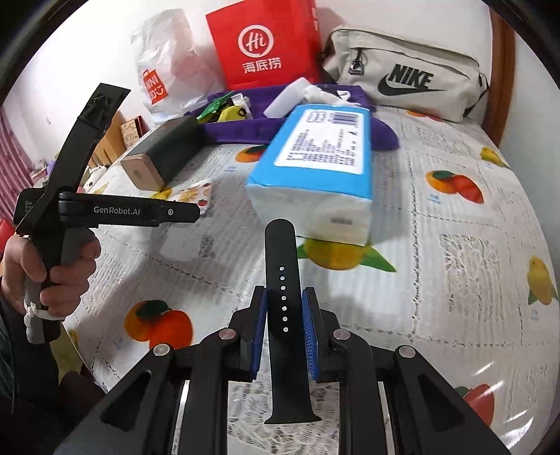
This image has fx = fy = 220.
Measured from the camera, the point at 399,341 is 0.116 metres away.
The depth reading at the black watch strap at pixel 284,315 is 0.115 metres.
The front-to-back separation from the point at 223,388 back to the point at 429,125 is 0.236 metres.
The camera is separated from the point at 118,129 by 0.709 metres.
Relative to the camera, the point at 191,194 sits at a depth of 0.245 metres.
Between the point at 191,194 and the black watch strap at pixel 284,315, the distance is 0.199 metres.
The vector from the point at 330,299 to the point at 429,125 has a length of 0.371 metres.
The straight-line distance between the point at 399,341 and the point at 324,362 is 0.081 metres.
